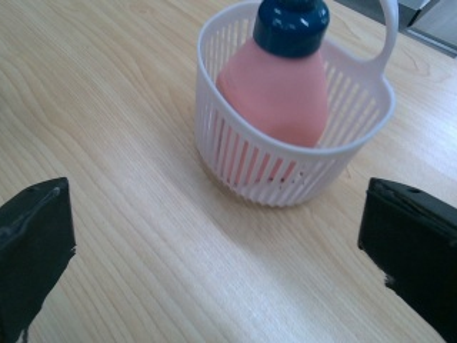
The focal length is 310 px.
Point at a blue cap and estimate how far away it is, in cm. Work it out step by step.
Position in the image: (292, 25)
Endpoints: (254, 29), (326, 29)
Apparent size = 326 - 254 = 72 px
Physical size ≈ 3.6 cm
Depth = focal length × physical size / apparent size = 310 × 3.6 / 72 = 15.5 cm
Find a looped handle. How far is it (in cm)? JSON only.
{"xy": [389, 27], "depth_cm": 16.8}
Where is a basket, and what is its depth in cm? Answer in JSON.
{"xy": [284, 172], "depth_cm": 18.7}
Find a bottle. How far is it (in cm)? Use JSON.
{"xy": [274, 89], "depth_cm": 17.6}
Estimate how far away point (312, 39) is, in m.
0.159
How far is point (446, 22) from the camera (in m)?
1.400
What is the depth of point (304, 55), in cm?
16.5
